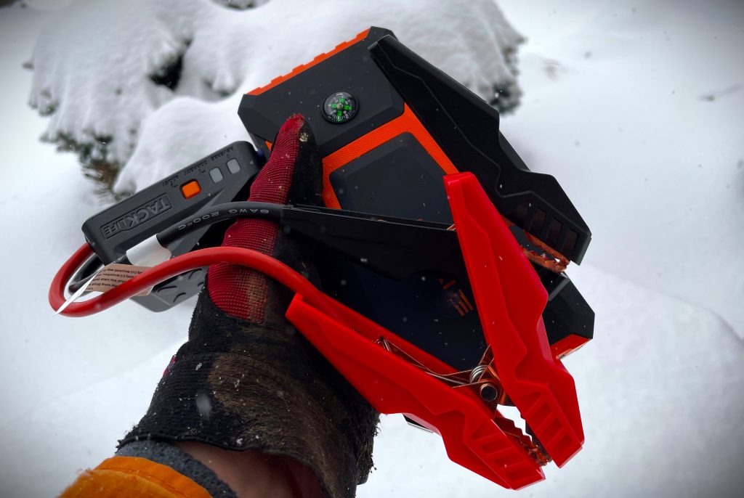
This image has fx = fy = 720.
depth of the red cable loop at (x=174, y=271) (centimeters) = 31.8
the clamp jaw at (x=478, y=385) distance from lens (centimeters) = 32.3
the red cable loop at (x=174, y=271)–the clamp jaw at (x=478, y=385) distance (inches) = 5.7
